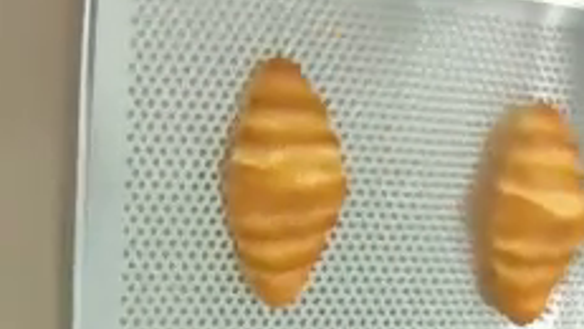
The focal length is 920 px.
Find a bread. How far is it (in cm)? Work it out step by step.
Position in the image: (286, 186)
Edge pixels: (285, 59), (285, 304)
Apparent span = 304 - 59 = 245 px
True span ≈ 14.5 cm
Depth = focal length · true span / apparent span = 920 · 14.5 / 245 = 54.4 cm
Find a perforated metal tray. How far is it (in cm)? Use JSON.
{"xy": [420, 54], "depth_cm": 56.2}
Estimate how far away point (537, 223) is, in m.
0.556
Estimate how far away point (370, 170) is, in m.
0.571
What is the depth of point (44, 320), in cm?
54.5
